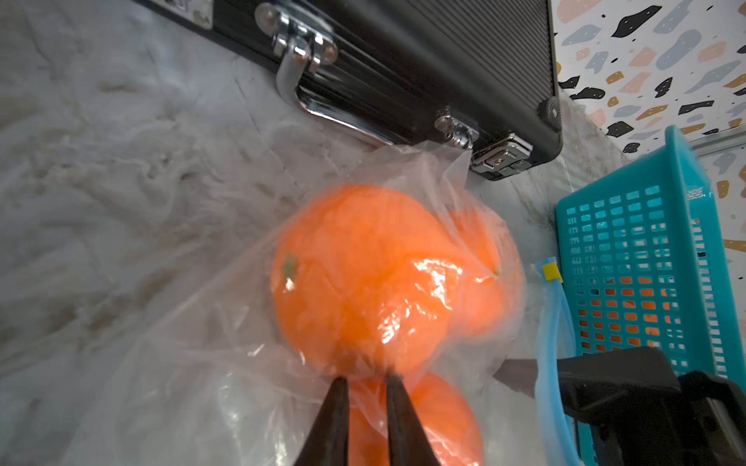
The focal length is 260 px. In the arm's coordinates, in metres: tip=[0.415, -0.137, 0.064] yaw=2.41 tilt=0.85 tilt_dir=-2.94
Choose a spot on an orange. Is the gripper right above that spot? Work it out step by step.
Orange: pixel (369, 267)
Where the gripper would land: (316, 362)
Gap right in the picture ≈ -0.008 m (as if seen from straight overhead; perspective puts the point's pixel right of the landing spot)
Gap up in the picture ≈ 0.040 m
Picture right, in the arm's axes = (cos(yaw), sin(yaw)) = (cos(2.41), sin(2.41)) = (-0.744, 0.668)
Picture up, in the arm's axes = (-sin(yaw), cos(yaw)) = (-0.668, -0.744)
Move = gap right × picture right + gap up × picture up = -0.008 × (-0.744, 0.668) + 0.040 × (-0.668, -0.744) = (-0.021, -0.035) m
Target = tip + move = (0.415, -0.137) + (-0.021, -0.035) = (0.394, -0.172) m
Length of the move = √((-0.021)² + (-0.035)²) = 0.041 m
Lined up (within 0.02 m)? 0.041 ≥ 0.02, so no
